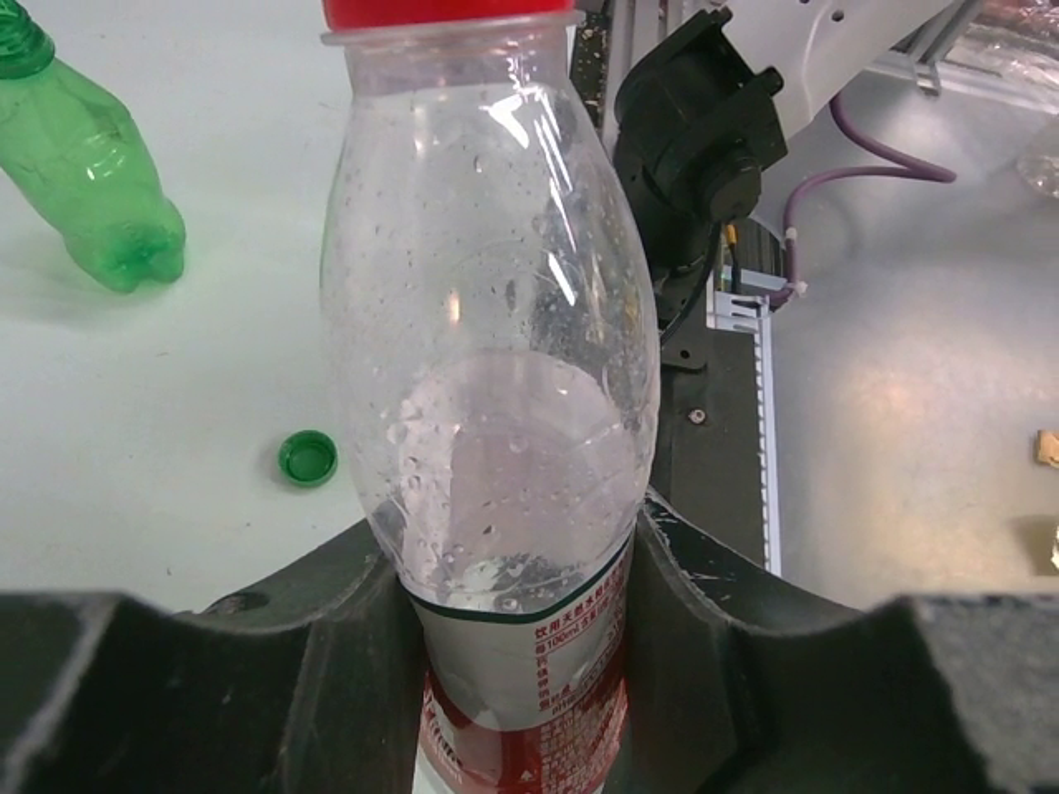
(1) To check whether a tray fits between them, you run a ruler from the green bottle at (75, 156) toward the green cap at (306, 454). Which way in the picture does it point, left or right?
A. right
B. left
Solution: A
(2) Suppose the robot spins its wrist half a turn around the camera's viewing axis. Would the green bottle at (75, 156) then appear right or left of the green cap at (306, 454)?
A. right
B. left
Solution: A
